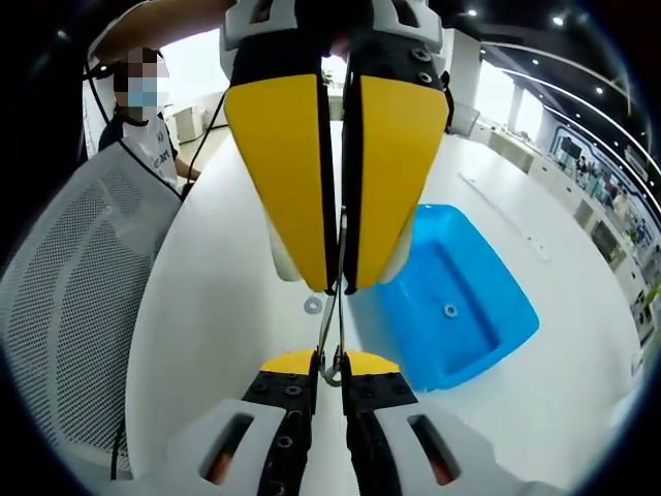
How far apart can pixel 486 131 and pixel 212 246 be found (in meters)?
3.312

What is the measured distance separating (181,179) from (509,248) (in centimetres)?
114.9

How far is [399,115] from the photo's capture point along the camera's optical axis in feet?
0.119

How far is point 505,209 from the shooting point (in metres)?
0.348

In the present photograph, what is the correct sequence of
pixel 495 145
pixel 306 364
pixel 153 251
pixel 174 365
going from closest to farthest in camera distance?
pixel 306 364
pixel 174 365
pixel 153 251
pixel 495 145

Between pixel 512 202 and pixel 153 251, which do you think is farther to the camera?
pixel 512 202

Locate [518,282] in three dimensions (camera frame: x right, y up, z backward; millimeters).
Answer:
(250, -40, -212)

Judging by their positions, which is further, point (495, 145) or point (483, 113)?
point (483, 113)

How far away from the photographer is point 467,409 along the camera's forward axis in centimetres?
11.7

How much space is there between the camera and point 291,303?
0.187 metres

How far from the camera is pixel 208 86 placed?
2754 mm

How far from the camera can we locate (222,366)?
0.139 m

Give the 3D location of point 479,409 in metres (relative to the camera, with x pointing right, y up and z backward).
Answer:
(0.122, -0.130, -0.114)

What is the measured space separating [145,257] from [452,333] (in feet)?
1.202

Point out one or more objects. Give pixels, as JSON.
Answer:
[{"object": "thin tweezers", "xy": [333, 320]}]

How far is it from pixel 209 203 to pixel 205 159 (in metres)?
2.663

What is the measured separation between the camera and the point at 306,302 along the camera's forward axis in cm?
18.8

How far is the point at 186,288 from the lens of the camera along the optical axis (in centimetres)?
18.5
